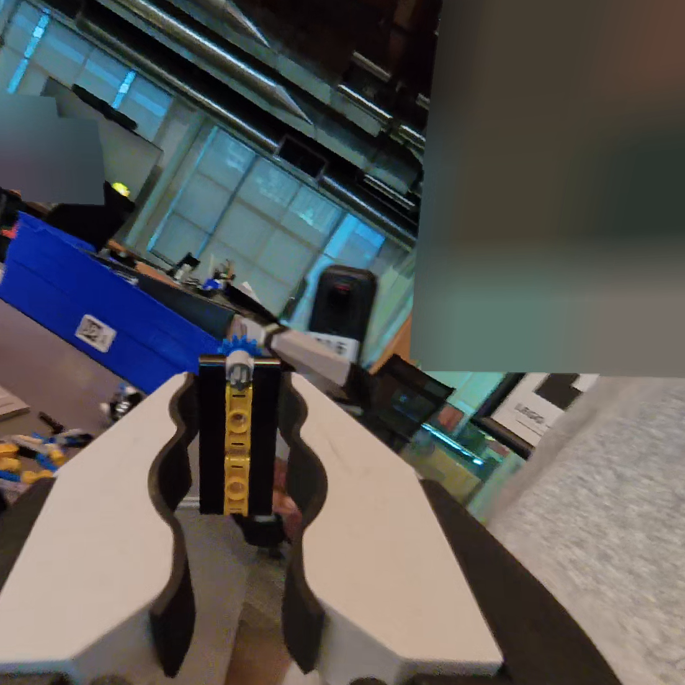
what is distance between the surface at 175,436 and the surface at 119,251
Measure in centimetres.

462.9

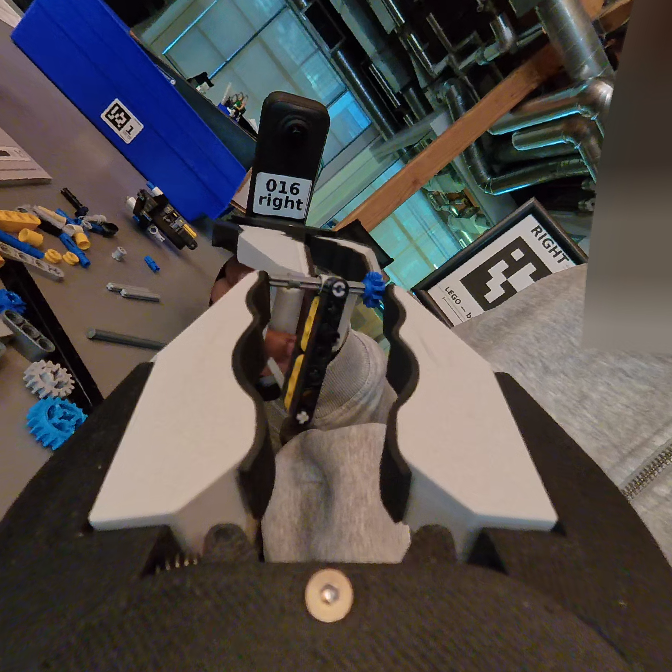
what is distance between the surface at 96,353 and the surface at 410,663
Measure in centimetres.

20.2

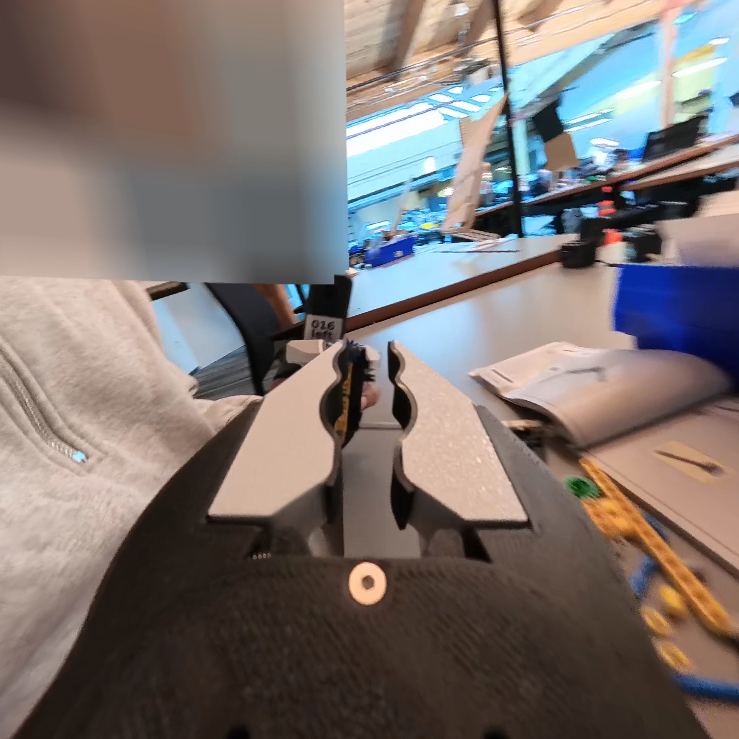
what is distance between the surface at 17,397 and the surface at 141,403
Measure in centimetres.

7.7

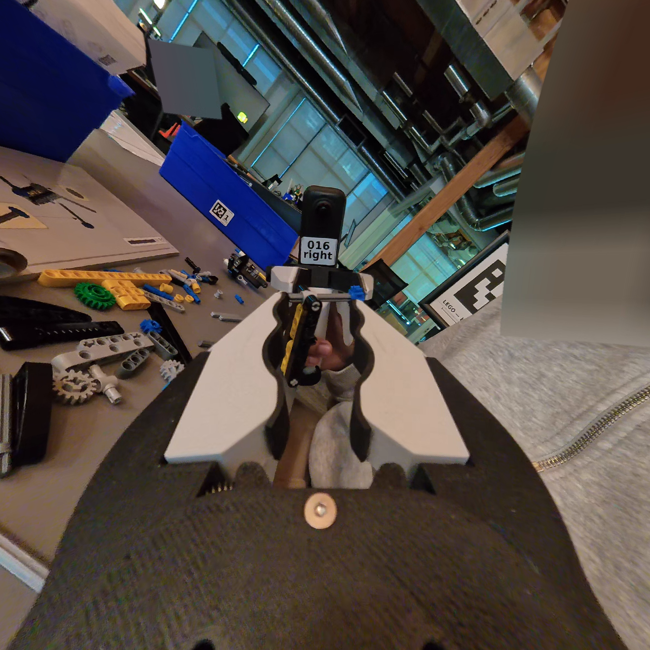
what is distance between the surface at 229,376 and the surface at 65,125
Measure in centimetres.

32.6

